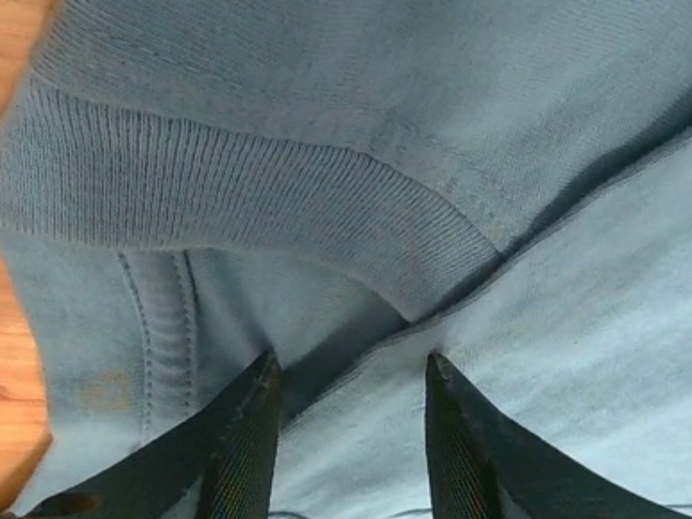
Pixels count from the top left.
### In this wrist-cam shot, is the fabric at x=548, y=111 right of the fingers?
yes

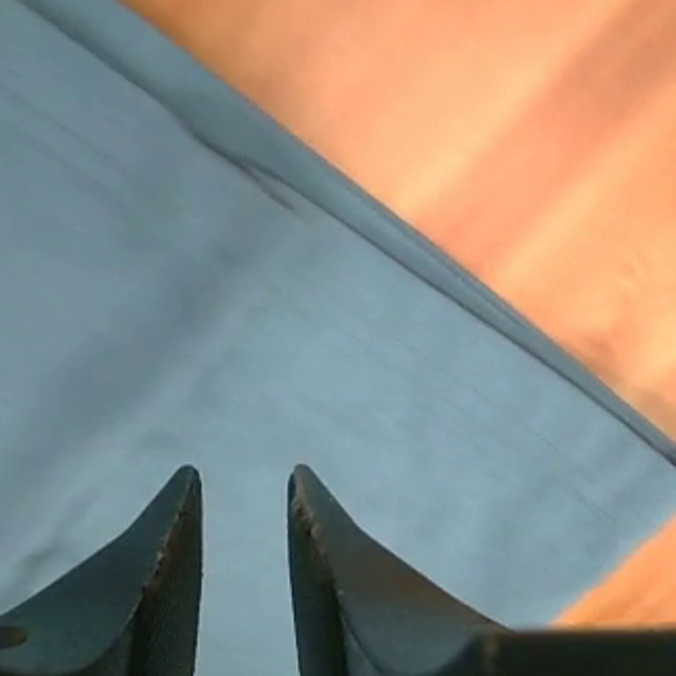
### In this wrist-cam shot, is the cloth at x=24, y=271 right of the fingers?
no

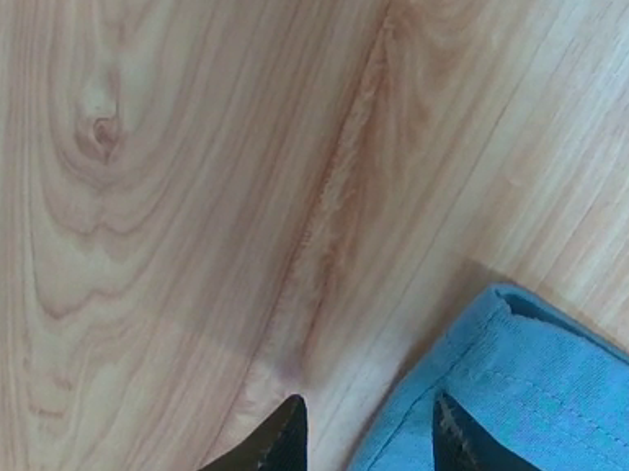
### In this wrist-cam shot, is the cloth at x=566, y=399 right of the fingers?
yes

